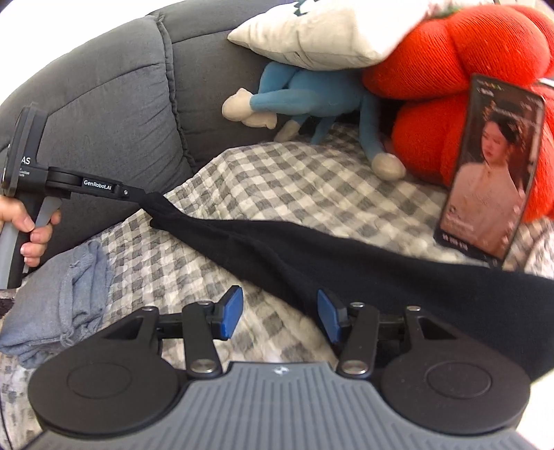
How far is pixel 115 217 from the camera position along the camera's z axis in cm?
39.9

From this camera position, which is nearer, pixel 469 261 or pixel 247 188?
pixel 469 261

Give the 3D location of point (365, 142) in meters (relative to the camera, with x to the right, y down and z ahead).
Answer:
(0.131, -0.132, 0.361)

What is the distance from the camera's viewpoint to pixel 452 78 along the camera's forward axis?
0.631 ft

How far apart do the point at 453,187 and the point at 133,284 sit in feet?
1.153

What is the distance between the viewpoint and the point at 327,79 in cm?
36.7

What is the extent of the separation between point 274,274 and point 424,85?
0.837 feet

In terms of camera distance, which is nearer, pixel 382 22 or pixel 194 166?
pixel 382 22

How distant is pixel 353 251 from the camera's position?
0.182 metres

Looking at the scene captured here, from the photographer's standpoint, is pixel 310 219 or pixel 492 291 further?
pixel 310 219

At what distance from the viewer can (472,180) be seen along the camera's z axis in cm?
16.9

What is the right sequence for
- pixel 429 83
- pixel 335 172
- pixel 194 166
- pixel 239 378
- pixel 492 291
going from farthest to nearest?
pixel 194 166 → pixel 335 172 → pixel 429 83 → pixel 492 291 → pixel 239 378

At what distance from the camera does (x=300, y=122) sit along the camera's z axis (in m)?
0.458

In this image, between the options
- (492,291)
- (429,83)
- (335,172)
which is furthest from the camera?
(335,172)

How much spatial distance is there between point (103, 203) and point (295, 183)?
0.333 m

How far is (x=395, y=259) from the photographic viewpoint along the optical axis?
6.45 inches

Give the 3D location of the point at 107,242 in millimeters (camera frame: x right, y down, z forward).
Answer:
(-277, 21, 349)

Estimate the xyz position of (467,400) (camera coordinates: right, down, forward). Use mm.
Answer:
(41, 38, 35)

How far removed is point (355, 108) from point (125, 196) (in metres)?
0.385

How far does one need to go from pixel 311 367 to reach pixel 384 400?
0.065 feet

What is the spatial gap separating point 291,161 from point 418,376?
13.59 inches

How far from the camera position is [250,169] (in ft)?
1.170

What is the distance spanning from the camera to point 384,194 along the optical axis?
0.882 feet
